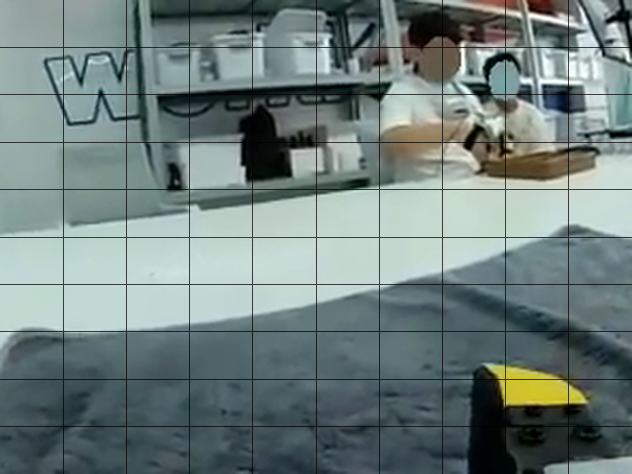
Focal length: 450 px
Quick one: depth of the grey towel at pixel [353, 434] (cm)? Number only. 23.7
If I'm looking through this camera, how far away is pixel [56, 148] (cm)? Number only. 240.3
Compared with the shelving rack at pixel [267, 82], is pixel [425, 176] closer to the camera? yes
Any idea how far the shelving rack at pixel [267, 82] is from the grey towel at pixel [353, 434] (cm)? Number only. 227.9
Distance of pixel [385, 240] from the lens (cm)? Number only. 69.4
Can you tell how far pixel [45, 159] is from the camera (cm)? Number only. 237.7
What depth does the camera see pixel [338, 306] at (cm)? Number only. 43.8
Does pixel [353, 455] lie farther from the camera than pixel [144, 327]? no
